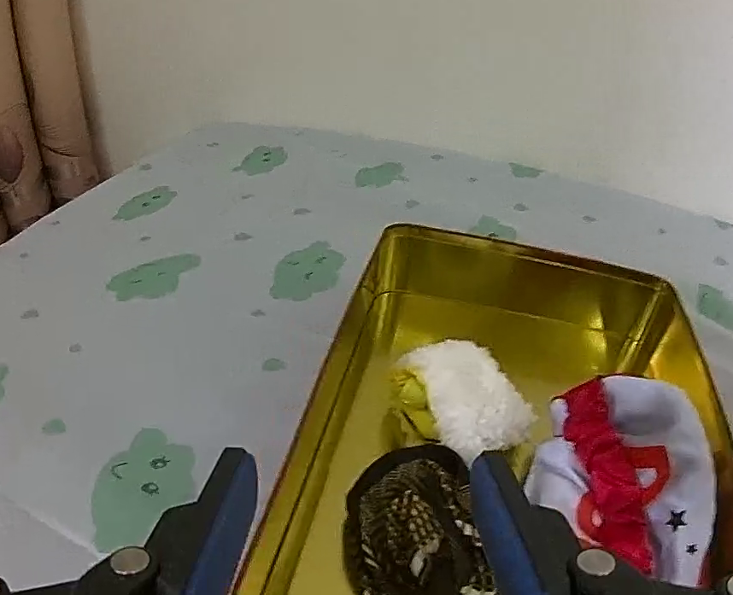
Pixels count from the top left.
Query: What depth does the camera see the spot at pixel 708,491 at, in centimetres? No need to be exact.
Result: ~16 cm
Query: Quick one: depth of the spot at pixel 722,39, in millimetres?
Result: ~351 mm
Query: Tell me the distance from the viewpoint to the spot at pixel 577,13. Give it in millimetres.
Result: ~398 mm
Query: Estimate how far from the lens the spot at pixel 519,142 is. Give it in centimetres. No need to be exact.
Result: ~49 cm
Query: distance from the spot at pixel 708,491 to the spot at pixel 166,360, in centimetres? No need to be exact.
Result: ~27 cm
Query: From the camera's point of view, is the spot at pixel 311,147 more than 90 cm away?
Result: no
